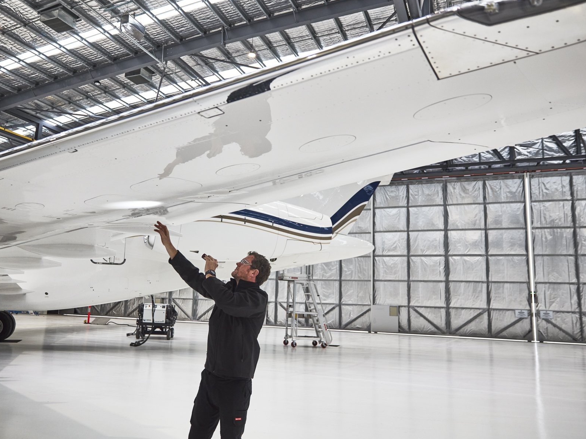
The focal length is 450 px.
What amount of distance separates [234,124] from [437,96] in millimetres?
1261

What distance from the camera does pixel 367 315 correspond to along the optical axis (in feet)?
90.8

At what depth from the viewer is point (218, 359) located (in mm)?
3492

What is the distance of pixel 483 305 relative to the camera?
25.6 meters

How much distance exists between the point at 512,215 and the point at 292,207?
19.4m

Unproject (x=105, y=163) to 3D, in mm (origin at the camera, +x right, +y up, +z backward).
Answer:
(-1452, 435, -3401)

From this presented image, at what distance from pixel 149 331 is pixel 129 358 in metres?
5.42

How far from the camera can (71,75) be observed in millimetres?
15769

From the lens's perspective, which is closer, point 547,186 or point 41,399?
point 41,399

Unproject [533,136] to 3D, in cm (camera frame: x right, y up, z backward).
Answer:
(167, 58, -318)

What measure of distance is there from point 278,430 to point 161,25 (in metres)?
12.0

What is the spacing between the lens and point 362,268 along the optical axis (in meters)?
28.2

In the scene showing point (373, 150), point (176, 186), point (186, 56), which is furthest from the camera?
point (186, 56)

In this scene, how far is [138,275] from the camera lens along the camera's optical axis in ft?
36.5

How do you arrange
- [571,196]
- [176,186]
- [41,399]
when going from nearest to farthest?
1. [176,186]
2. [41,399]
3. [571,196]

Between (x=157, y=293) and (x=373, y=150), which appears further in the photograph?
(x=157, y=293)

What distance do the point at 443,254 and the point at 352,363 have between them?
16174 millimetres

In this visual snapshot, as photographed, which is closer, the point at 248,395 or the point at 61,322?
the point at 248,395

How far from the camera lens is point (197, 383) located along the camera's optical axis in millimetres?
8010

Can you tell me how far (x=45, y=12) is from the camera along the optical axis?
11139 mm

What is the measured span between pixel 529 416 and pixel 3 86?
19.3m

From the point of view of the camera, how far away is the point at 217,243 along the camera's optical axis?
30.5 ft

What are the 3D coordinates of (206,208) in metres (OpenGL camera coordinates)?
(-0.93, 0.12, -4.74)
